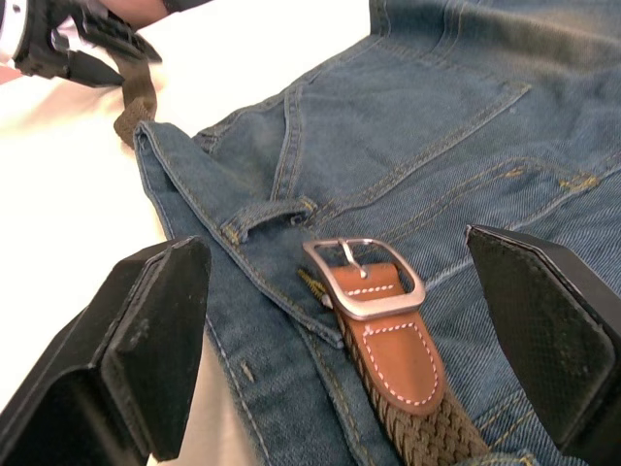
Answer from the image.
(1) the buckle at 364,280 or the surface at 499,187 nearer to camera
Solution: The buckle at 364,280, I think.
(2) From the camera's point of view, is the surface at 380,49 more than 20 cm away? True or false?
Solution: true
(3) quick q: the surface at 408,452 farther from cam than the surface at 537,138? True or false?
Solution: false
